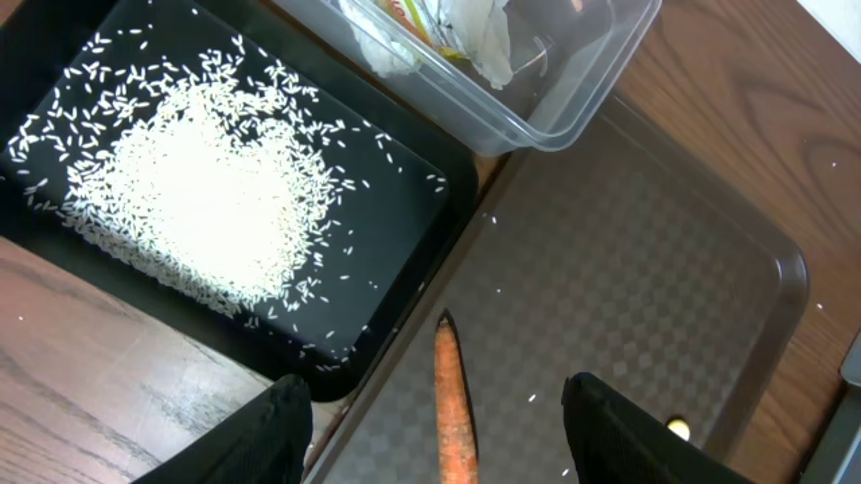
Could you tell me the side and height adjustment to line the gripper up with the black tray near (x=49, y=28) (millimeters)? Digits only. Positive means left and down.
+224, -73
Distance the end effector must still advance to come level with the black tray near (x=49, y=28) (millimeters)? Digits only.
211
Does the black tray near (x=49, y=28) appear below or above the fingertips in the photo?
above
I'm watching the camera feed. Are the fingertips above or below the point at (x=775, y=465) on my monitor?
above
